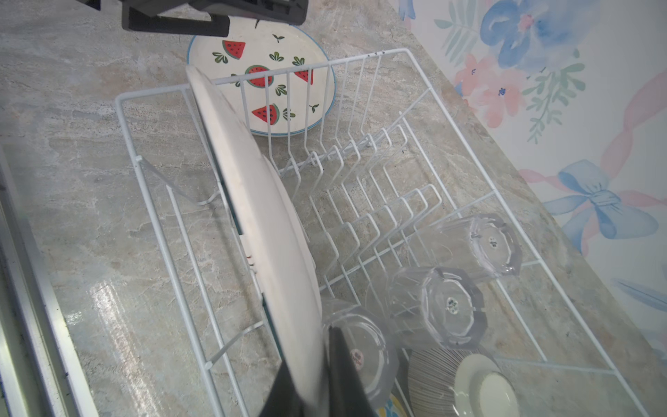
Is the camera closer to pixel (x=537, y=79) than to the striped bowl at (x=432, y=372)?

nope

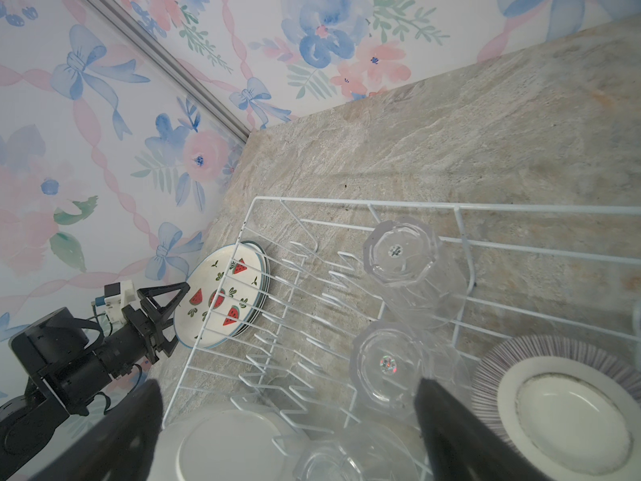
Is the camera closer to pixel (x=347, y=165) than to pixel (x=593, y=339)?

nope

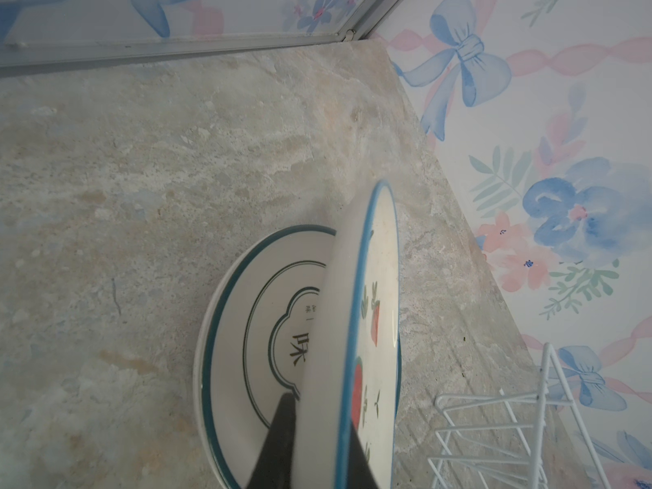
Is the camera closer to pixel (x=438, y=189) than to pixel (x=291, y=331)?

nope

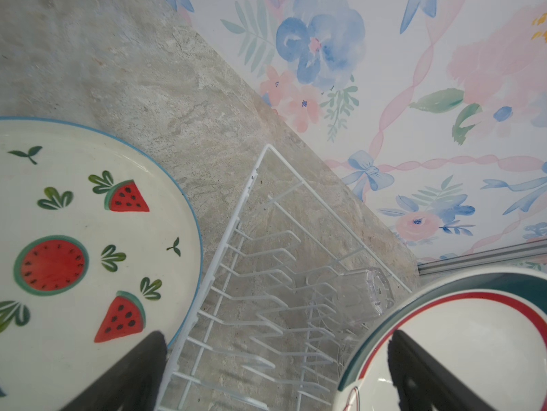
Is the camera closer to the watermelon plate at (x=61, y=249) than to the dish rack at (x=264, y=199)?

yep

